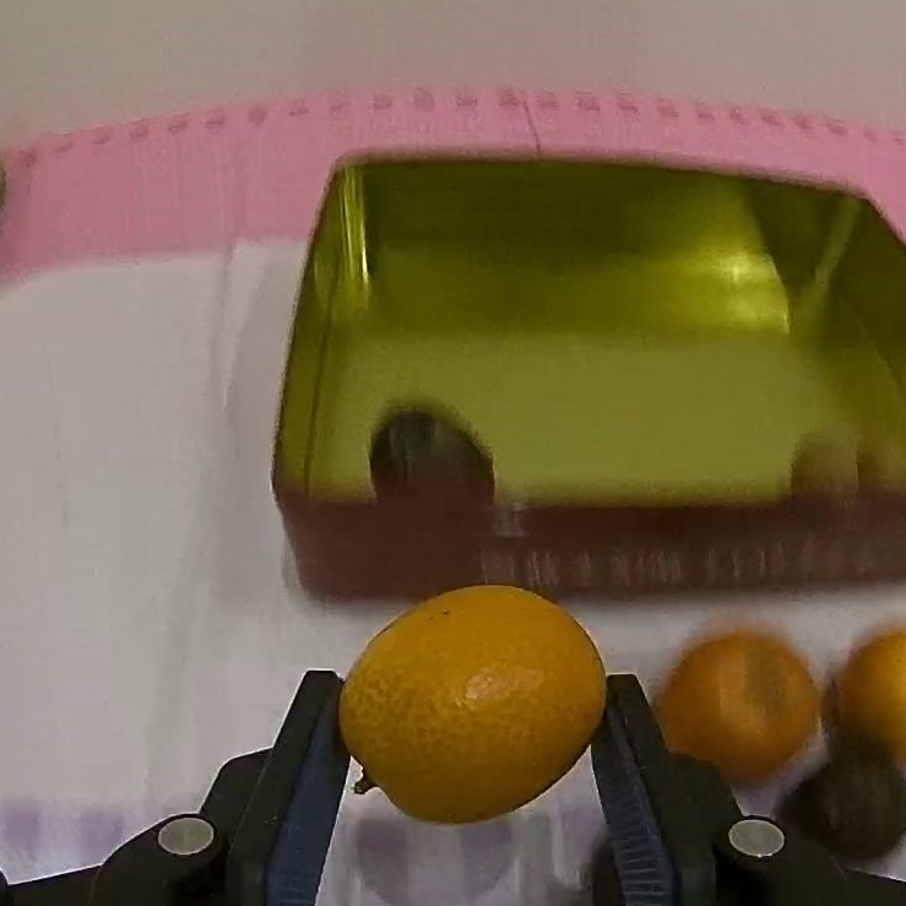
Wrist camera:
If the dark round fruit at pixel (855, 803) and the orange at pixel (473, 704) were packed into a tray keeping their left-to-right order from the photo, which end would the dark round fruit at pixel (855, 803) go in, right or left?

right

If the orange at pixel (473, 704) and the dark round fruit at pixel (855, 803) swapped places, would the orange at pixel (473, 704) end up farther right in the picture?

yes

